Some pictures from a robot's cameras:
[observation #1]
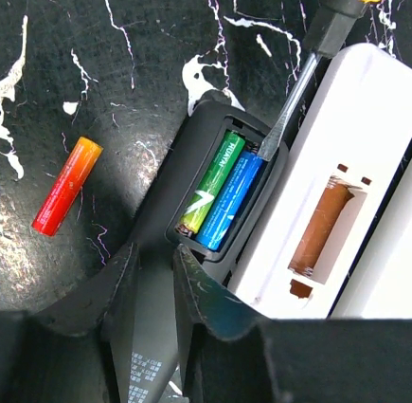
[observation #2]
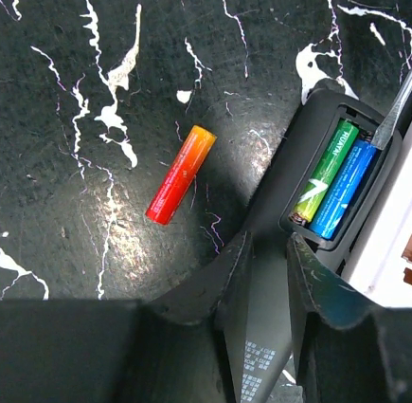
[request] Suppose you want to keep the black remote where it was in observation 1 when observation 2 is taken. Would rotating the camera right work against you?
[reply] No
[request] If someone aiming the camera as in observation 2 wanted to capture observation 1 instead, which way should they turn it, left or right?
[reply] Right
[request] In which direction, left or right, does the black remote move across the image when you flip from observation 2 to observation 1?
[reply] Left
